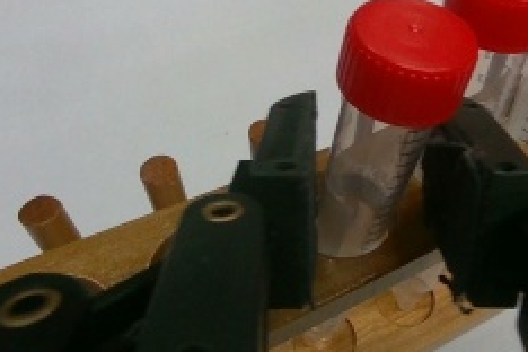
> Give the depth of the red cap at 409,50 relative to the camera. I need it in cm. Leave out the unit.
6
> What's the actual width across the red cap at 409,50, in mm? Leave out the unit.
16
